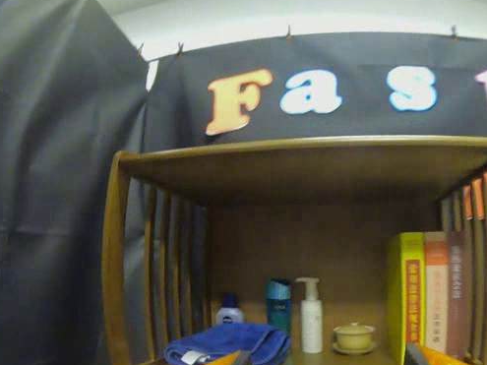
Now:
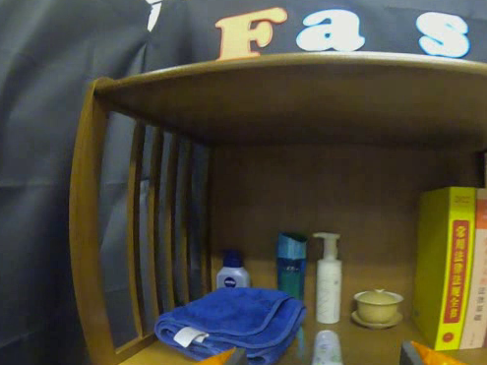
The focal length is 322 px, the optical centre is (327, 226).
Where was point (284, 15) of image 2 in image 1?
[269, 77]
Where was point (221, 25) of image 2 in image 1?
[214, 87]
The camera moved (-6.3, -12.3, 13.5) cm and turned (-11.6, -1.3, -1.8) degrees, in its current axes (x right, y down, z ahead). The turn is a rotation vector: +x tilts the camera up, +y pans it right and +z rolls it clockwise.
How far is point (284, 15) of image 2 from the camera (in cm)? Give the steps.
Match in image 1: (269, 77)
Lens distortion: too large to triangulate
Depth ~ 87.4 cm
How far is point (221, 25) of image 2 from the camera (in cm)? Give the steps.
Match in image 1: (214, 87)
Lens distortion: too large to triangulate
Depth ~ 89.2 cm
